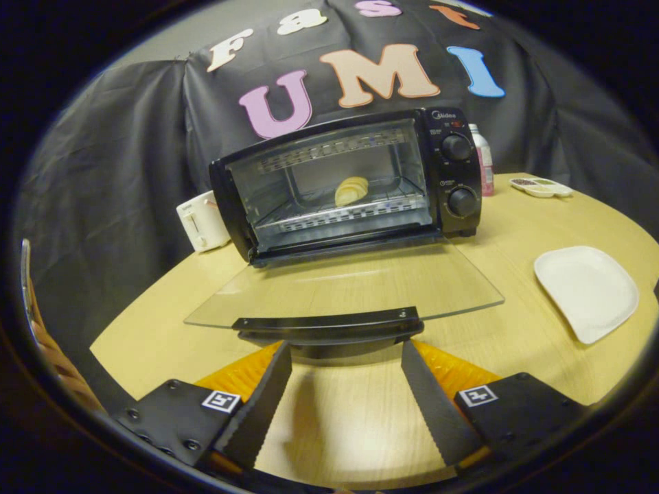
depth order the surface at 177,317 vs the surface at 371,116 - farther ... The surface at 177,317
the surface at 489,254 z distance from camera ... 0.233 meters
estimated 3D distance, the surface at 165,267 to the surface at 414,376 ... 0.917 meters
